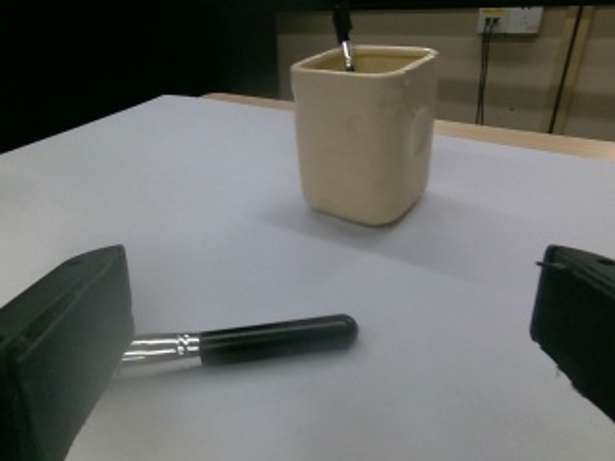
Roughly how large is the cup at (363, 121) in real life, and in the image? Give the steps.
Actual size ~ 13.4 cm
Edges: (363, 47), (363, 223)
Size in the image = 223 - 47 = 176 px
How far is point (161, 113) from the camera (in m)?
0.60
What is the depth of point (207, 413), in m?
0.19
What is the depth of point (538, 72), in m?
1.29
